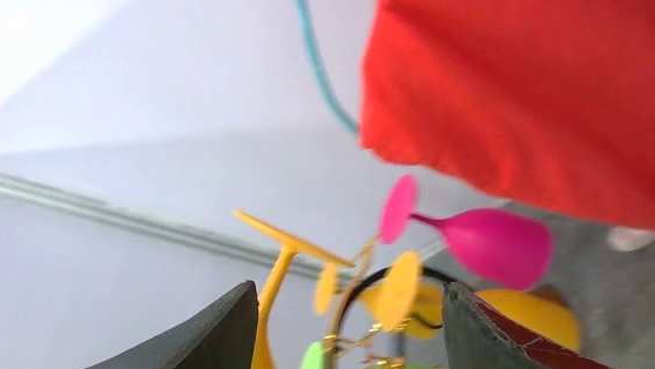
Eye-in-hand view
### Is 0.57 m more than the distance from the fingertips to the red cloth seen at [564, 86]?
yes

